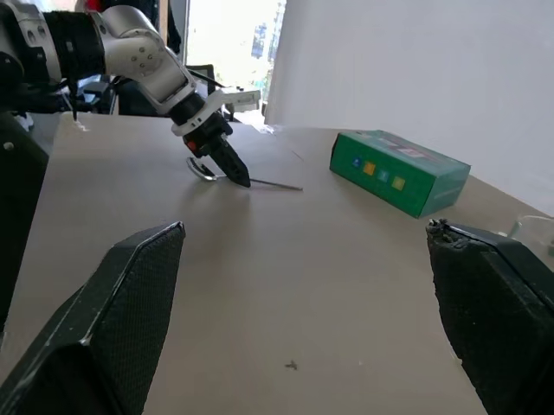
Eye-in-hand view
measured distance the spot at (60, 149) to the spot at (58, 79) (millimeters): 167
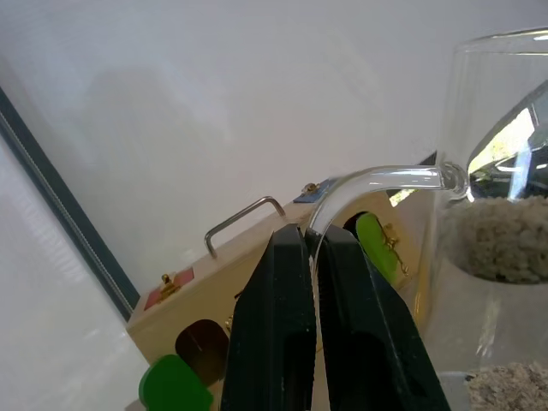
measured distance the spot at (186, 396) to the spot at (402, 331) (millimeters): 299
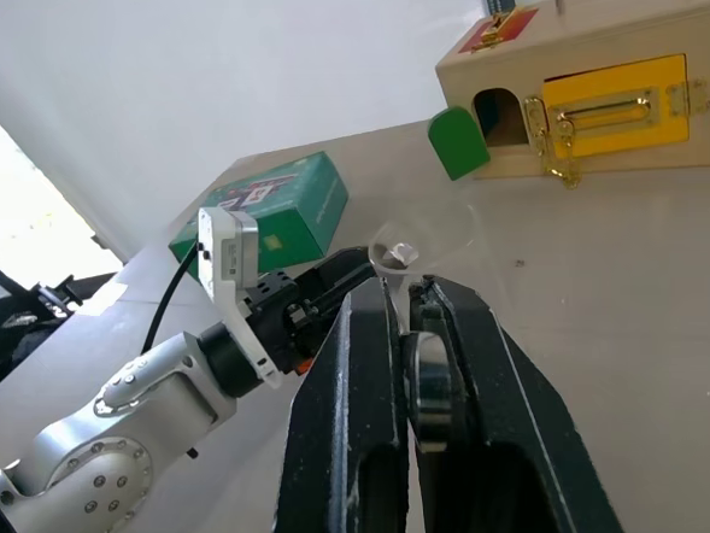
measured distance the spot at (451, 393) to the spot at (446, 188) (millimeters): 484
